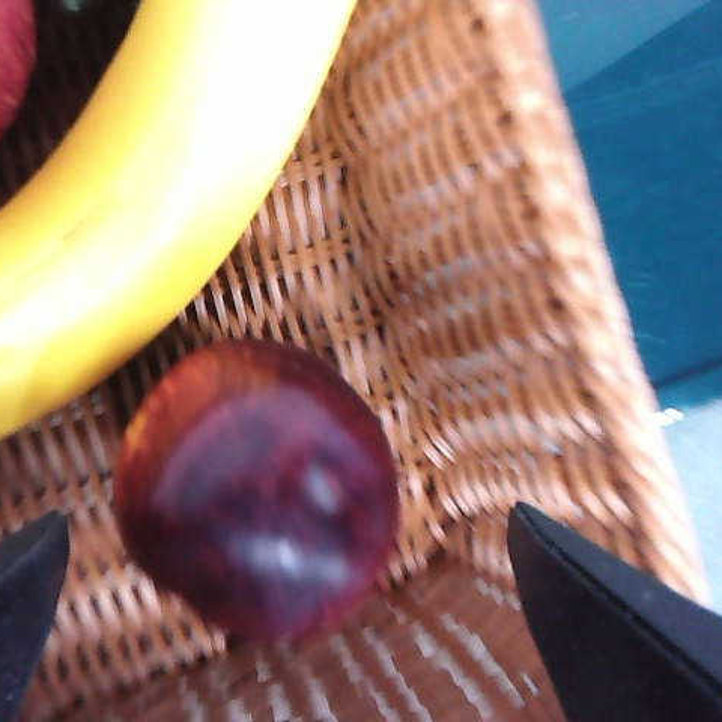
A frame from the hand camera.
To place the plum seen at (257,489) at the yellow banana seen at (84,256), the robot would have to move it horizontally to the left in the image.
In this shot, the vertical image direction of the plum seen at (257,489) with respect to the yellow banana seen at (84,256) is down.
